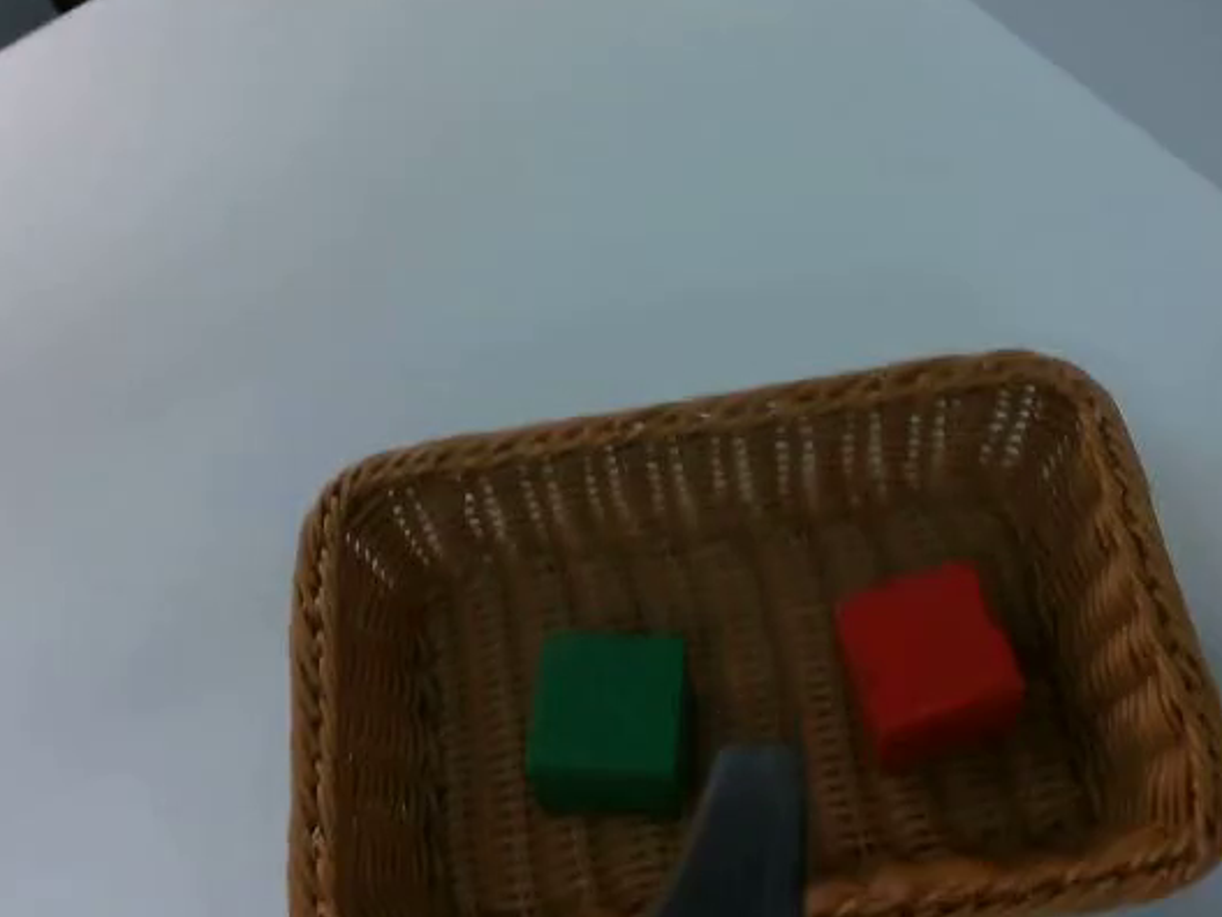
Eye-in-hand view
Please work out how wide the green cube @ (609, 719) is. 2.0 in, roughly.
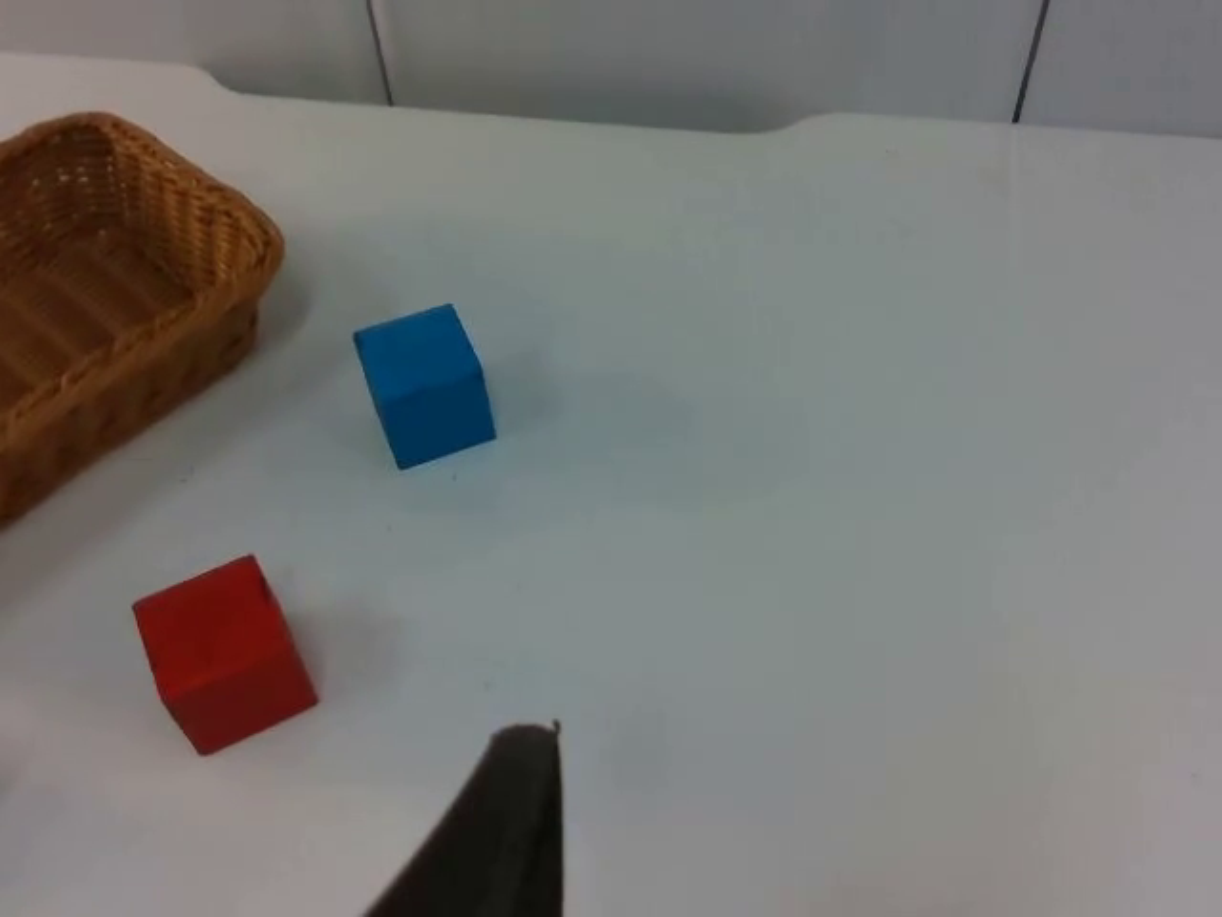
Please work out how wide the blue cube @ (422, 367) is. 1.9 in, roughly.
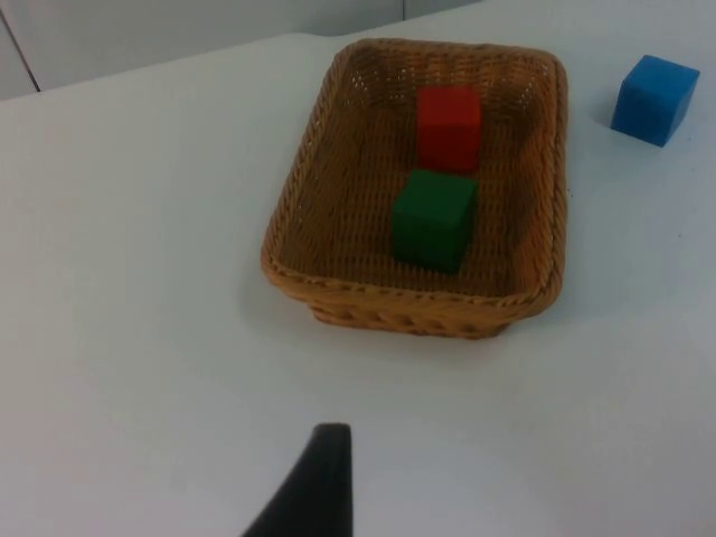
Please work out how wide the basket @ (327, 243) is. 7.6 in, roughly.
